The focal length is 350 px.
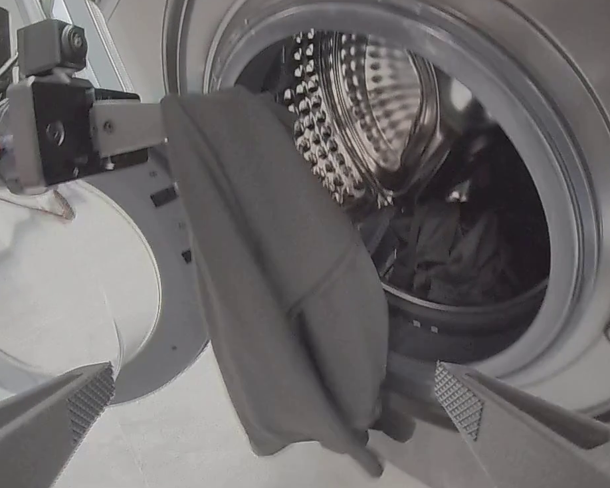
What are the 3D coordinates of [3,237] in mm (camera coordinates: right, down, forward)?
(-347, 4, 312)

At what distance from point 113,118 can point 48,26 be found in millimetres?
72

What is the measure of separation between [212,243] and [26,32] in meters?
0.164

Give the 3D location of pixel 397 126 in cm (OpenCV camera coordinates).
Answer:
(14.7, -17.9, 51.3)

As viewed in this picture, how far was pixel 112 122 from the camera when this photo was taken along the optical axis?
0.486 feet

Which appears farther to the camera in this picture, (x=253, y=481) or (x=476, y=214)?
(x=253, y=481)

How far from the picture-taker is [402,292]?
39.2 centimetres

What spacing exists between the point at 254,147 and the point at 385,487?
22.03 inches

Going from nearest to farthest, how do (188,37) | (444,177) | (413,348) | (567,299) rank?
1. (567,299)
2. (188,37)
3. (413,348)
4. (444,177)

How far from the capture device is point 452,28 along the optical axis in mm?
124

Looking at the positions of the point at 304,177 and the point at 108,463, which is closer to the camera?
the point at 304,177

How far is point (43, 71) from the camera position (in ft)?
0.467

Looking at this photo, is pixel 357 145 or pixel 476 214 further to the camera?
pixel 357 145

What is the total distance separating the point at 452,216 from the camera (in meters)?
0.374

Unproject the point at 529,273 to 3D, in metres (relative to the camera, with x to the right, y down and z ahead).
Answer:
(0.248, 0.038, 0.353)

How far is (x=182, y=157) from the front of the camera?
6.01 inches

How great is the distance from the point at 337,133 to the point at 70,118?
464 mm

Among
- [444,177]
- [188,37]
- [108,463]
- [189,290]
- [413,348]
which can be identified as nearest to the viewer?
[188,37]

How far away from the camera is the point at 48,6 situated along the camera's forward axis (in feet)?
7.179

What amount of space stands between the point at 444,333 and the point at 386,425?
6.45 inches

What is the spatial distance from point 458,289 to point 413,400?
12.1cm

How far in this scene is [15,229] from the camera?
311mm

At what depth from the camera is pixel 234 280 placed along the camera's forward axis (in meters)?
0.175
